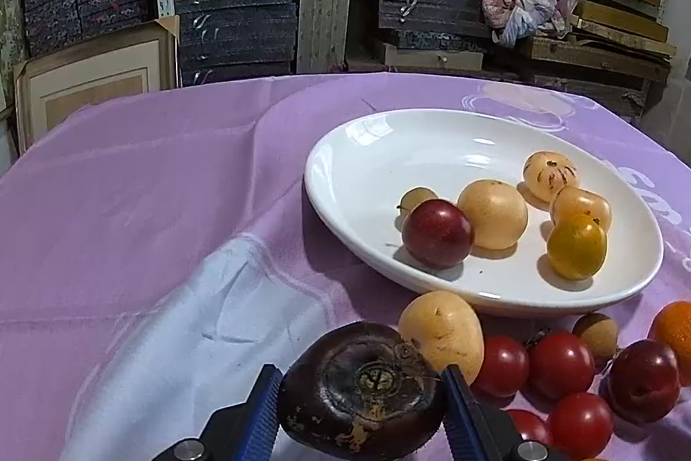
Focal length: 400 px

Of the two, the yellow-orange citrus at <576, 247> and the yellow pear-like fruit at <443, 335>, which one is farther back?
The yellow-orange citrus is farther.
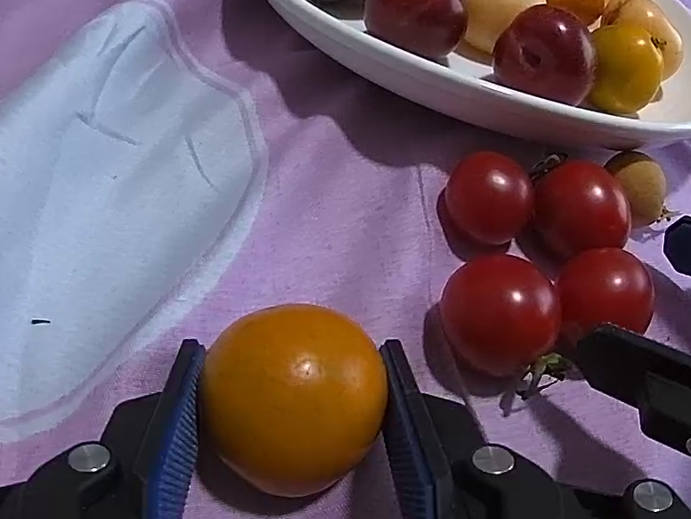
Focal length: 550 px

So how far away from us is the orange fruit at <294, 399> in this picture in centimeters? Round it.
Depth: 10 cm.
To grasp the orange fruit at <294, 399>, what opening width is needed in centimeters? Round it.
Around 4 cm, I'd say.
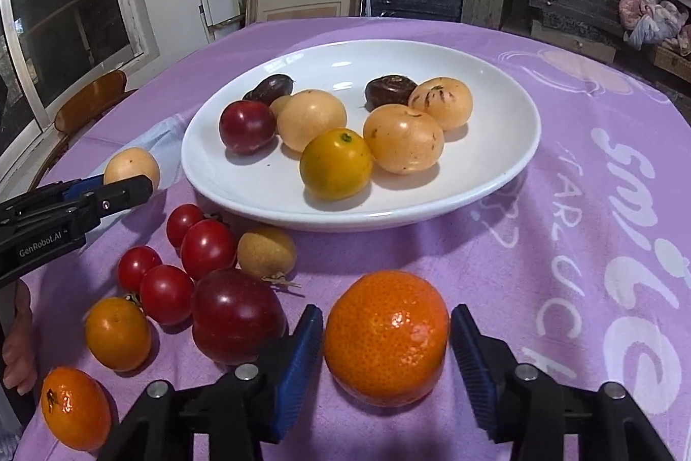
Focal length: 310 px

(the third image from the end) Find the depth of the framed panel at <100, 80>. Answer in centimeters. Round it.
97 cm.
